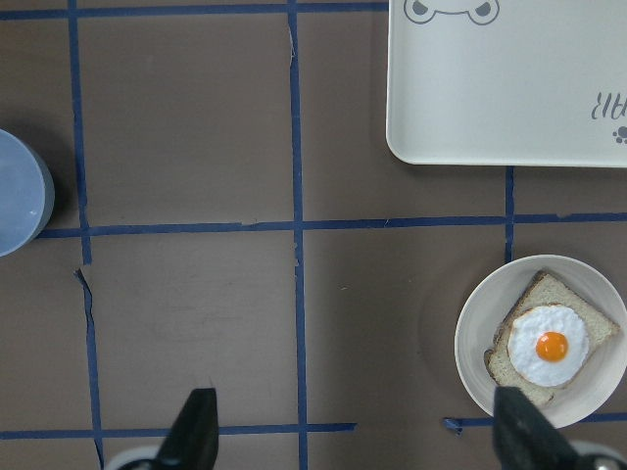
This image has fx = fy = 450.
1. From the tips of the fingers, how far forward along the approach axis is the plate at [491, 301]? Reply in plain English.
Projected onto the approach axis, the distance from the fingertips to the plate at [491, 301] comes to 0.355 meters.
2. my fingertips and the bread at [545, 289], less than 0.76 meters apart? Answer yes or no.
yes
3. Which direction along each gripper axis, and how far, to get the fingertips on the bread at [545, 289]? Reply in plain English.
Measured from the fingertips in the gripper frame, the bread at [545, 289] lies 0.238 meters to the right, 0.039 meters down and 0.342 meters forward.
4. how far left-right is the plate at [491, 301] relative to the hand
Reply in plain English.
Lining my fingers up with the plate at [491, 301] takes a sideways move of 0.184 meters to the right.
